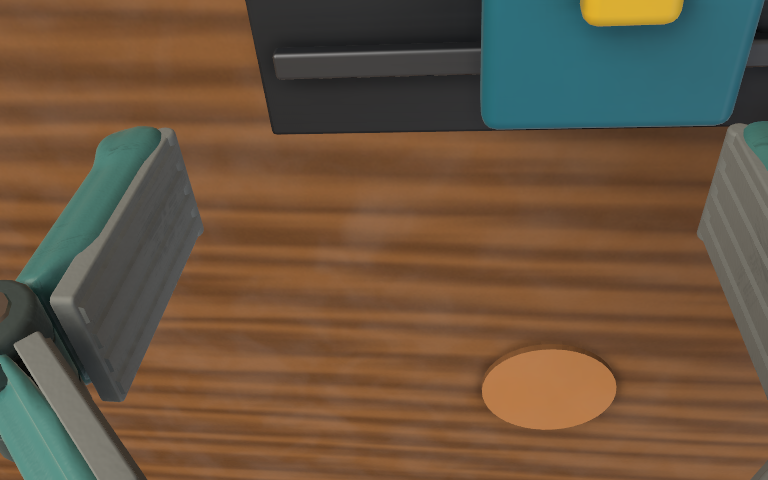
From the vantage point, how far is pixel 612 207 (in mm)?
348

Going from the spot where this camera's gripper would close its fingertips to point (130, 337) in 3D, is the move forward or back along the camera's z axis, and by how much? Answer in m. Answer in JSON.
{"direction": "back", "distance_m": 0.020}

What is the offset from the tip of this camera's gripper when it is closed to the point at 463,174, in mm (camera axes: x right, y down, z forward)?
(27, -19, 206)

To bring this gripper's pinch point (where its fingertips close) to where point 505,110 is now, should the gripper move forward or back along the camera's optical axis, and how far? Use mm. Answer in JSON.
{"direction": "forward", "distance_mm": 127}

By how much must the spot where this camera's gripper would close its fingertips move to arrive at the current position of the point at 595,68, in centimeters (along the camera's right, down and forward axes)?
(6.2, -4.7, 11.3)

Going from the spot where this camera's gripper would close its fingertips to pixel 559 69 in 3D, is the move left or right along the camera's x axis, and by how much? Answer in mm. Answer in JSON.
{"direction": "right", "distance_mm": 50}

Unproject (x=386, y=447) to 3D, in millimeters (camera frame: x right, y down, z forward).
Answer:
(2, 144, 502)

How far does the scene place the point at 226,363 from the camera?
0.45 m

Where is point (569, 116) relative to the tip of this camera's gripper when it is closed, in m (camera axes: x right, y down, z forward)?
(0.056, -0.033, 0.126)

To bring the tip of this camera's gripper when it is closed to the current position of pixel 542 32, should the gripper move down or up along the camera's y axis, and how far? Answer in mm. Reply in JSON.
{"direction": "up", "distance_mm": 57}

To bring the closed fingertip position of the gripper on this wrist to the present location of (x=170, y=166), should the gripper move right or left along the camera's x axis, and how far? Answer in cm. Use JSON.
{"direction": "left", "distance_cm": 4.9}

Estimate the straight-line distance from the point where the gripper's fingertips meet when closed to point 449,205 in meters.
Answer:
0.22

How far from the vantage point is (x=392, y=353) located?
434 mm

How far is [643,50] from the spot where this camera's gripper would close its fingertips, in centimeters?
14.1

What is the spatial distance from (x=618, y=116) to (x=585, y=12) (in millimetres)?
51

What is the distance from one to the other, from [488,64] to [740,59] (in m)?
0.08

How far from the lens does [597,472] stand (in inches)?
19.77

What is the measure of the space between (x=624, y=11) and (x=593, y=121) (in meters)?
0.05

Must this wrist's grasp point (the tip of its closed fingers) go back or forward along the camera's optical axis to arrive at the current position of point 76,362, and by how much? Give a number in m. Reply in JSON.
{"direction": "back", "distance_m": 0.021}

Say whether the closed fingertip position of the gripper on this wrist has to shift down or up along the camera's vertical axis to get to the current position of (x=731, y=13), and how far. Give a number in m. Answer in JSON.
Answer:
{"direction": "up", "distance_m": 0.061}
